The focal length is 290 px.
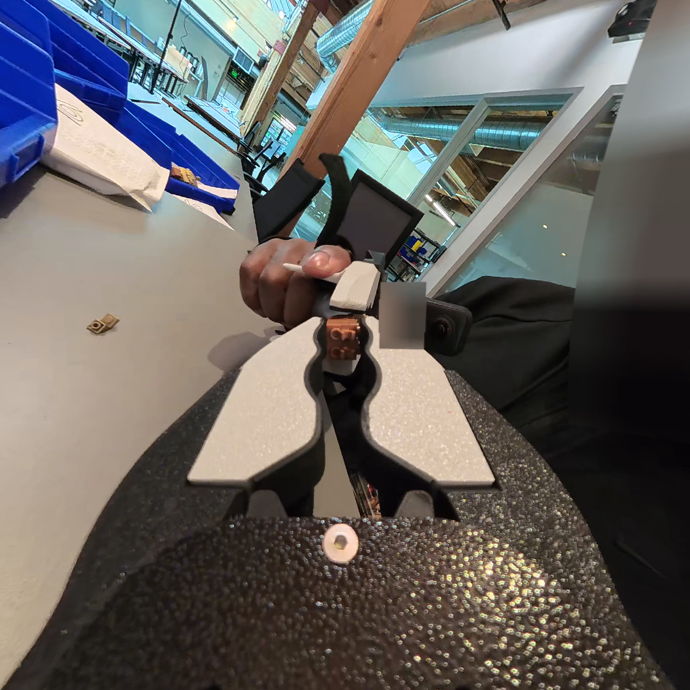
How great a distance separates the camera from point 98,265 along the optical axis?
25.9cm

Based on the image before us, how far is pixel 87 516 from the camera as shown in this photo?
0.427ft

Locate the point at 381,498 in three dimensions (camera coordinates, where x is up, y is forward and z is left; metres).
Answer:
(-0.122, 0.232, -0.029)

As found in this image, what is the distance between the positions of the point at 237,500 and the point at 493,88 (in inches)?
141.98

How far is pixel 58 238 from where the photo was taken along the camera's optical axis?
0.253 metres

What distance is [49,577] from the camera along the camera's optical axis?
111mm

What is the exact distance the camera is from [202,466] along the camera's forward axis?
6.5 cm

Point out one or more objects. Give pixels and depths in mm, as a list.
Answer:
- brown brick block (342, 341): 124 mm
- grey table (110, 373): 188 mm

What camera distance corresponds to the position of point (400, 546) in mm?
49

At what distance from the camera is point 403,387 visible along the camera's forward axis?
0.285ft

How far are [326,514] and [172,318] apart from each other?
0.213 metres

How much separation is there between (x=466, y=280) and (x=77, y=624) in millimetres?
2566

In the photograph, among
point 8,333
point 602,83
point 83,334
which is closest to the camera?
point 8,333

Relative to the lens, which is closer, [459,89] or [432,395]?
[432,395]

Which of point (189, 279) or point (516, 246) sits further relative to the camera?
point (516, 246)

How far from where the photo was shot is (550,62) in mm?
2166

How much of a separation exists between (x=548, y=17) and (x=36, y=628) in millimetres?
3921

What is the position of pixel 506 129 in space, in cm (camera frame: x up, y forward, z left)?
(220.8, 299.3, -165.1)
